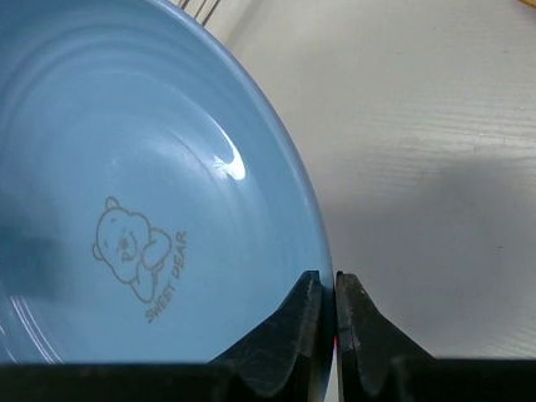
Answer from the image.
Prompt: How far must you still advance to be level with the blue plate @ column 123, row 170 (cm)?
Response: 4.6 cm

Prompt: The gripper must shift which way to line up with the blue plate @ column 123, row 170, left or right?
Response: left

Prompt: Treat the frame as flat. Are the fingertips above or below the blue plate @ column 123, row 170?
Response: below

